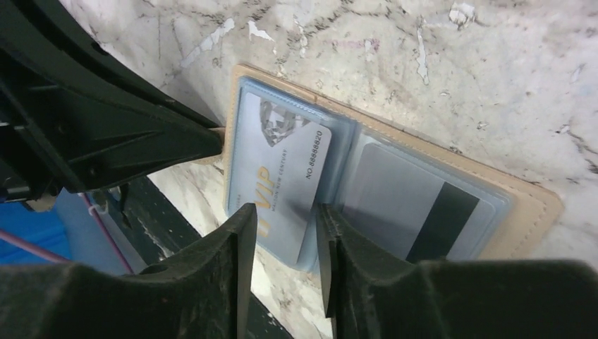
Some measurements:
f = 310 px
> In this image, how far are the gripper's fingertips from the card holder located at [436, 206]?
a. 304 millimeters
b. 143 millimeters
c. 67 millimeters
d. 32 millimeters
c.
